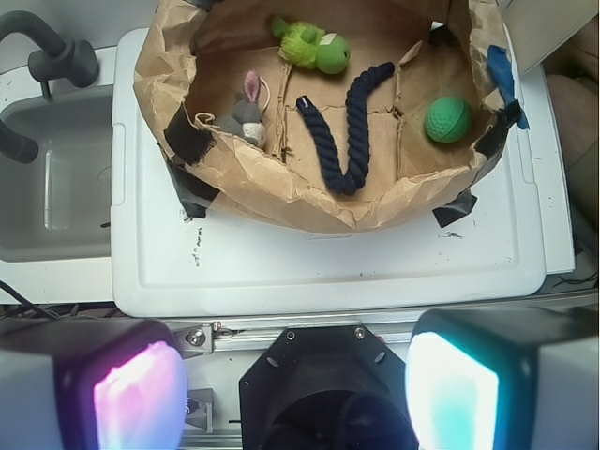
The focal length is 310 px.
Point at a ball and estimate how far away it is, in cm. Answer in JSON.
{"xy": [449, 118], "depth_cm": 25.5}
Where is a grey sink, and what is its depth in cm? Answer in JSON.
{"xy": [56, 187], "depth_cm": 32.3}
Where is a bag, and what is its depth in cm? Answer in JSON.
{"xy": [282, 192], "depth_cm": 16.8}
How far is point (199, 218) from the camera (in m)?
0.285
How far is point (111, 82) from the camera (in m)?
0.303
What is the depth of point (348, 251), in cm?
27.8
